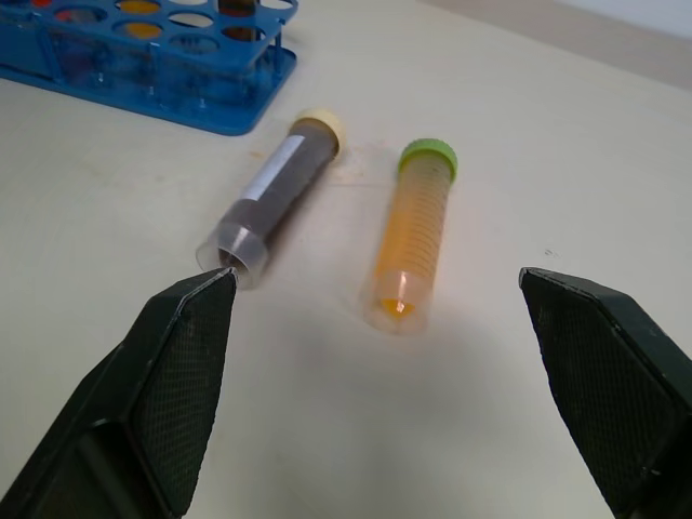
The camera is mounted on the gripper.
Query: How much distance separates the camera from the surface at (211, 243)?
Result: 7.7 inches
Query: Is the surface at (120, 34) less than 7.6 inches away from where the picture was taken? Write 1 for yes and 0 for no.
Result: 0
Query: Of the surface at (249, 22) and the surface at (575, 361), is the latter farther from the camera? Write 1 for yes and 0 for no.
Result: 0
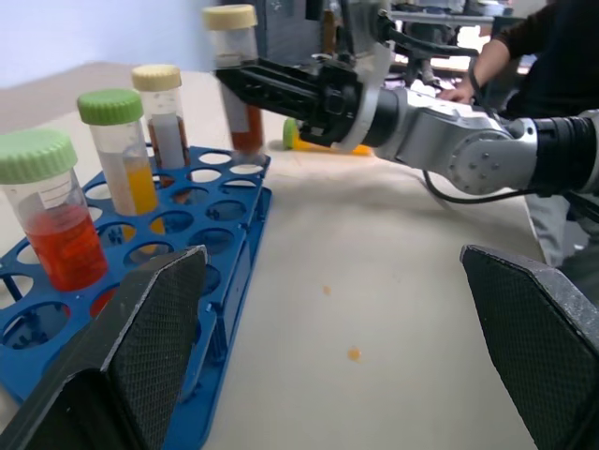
Query: How much distance separates the camera from the surface at (547, 339)?
Result: 2.7 inches
Query: Is the surface at (418, 336) less than 5 inches away from where the picture was taken? Write 1 for yes and 0 for no.
Result: 0
Query: Of the surface at (561, 34) and the surface at (285, 84), is the latter farther from the camera? Write 1 for yes and 0 for no.
Result: 0
